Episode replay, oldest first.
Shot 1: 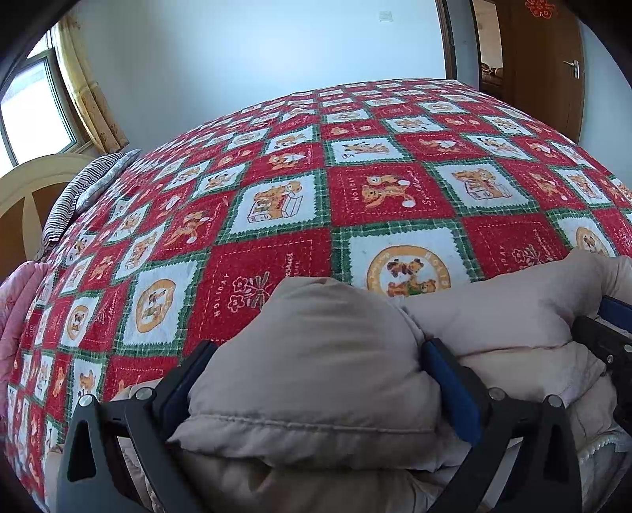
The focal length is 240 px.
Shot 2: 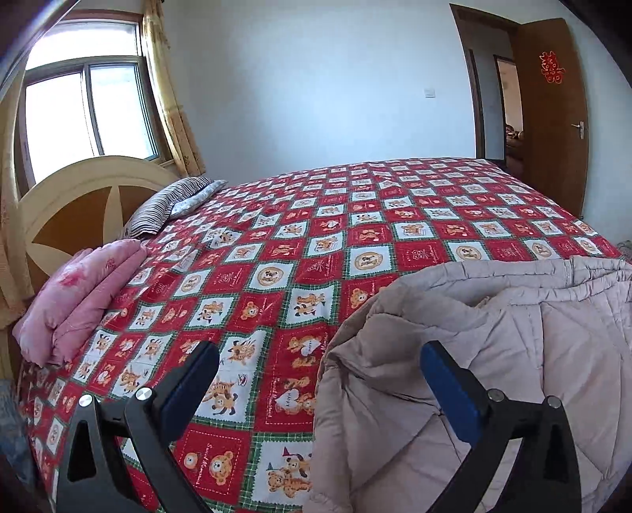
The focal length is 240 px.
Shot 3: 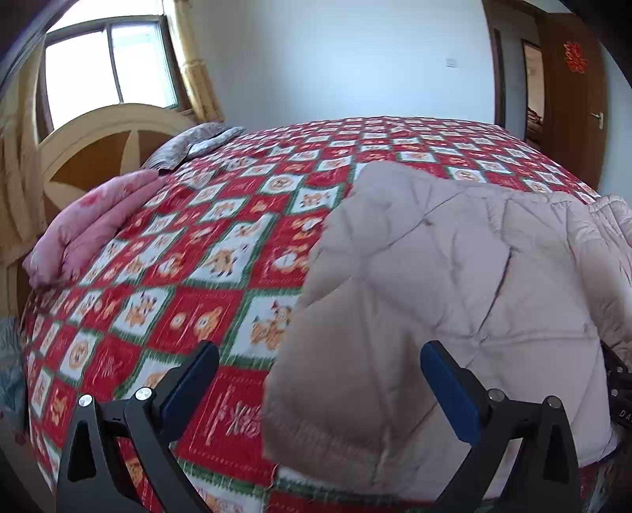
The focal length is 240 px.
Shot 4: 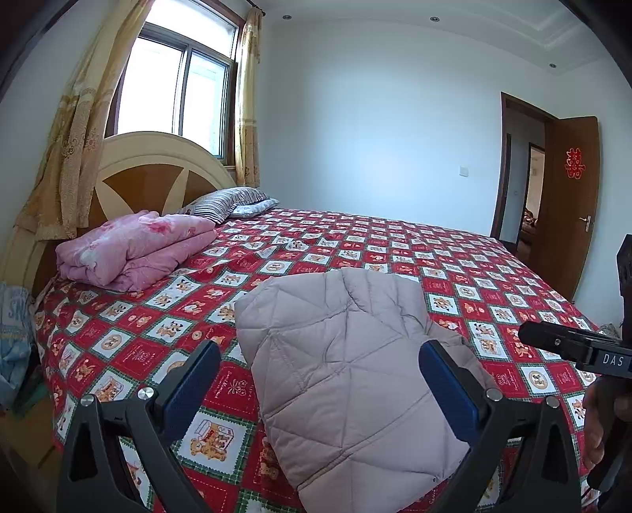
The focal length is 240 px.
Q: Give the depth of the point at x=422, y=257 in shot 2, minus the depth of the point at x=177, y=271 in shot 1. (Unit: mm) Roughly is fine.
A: 227 millimetres.
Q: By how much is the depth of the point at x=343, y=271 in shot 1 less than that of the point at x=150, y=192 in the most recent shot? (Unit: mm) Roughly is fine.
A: 858 millimetres.
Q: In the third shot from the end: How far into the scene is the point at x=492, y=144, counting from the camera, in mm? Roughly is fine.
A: 2777 millimetres.
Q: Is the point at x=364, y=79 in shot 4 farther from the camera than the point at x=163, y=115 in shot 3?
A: Yes.
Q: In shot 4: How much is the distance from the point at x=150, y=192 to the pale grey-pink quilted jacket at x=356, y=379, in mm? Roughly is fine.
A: 1315 millimetres.
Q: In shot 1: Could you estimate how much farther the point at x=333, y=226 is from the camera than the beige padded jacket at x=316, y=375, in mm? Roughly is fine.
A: 108 millimetres.
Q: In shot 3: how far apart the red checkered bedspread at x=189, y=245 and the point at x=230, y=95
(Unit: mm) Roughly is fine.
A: 2269 millimetres.
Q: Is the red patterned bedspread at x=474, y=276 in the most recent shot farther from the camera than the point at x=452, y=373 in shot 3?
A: Yes.
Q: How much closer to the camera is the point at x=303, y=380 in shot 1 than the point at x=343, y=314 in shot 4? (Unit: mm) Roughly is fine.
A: 220 millimetres.
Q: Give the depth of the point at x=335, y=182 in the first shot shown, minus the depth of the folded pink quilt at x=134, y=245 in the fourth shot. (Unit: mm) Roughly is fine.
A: -307 millimetres.
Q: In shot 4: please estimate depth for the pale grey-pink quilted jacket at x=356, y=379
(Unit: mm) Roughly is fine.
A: 213 millimetres.
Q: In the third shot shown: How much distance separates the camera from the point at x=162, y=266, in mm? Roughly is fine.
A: 316 millimetres.
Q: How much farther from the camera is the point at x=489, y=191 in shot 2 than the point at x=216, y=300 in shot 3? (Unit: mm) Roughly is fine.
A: 372 millimetres.
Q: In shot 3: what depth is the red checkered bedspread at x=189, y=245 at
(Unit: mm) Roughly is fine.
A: 348 millimetres.
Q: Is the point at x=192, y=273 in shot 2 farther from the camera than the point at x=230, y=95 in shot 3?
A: No.
